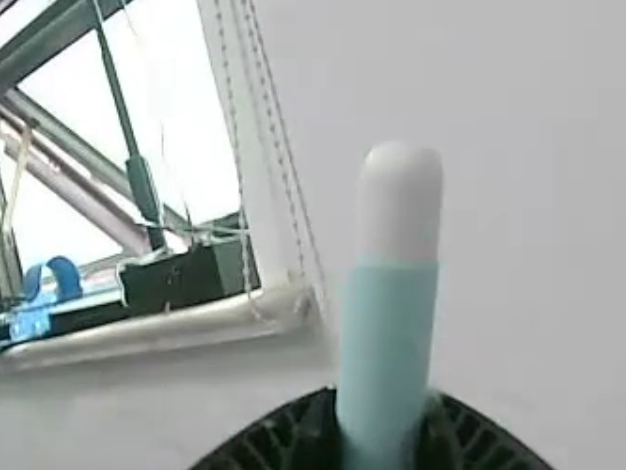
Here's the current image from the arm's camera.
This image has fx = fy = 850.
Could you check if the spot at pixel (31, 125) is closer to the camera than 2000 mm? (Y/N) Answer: Y
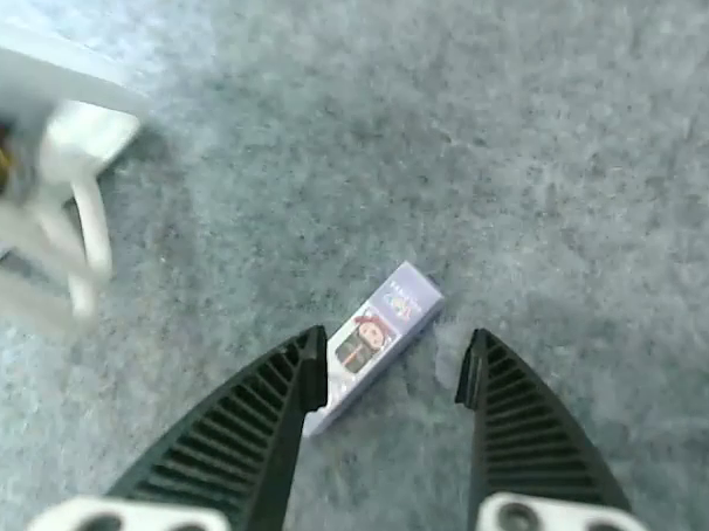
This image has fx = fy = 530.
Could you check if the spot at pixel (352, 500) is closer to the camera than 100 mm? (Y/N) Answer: N
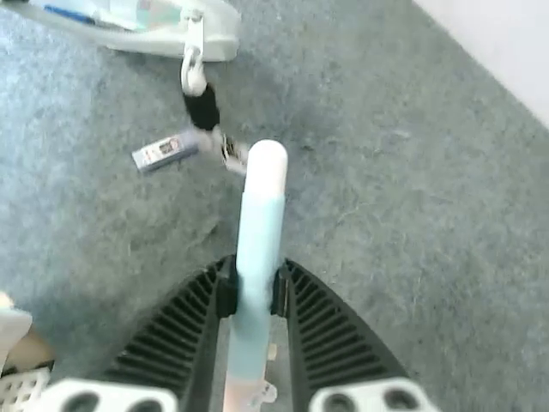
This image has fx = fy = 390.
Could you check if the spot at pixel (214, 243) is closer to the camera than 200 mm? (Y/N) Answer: N
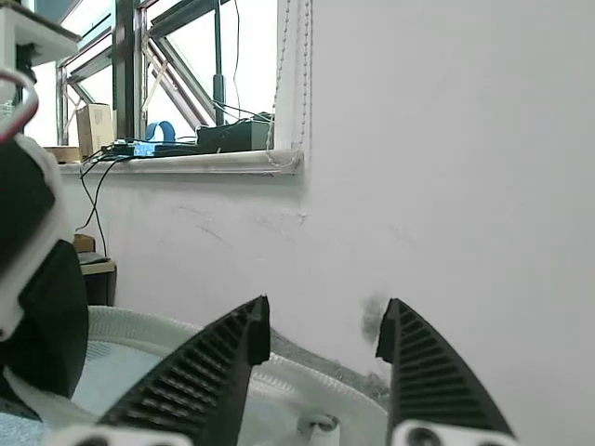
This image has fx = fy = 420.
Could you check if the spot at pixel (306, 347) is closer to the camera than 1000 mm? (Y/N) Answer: Y
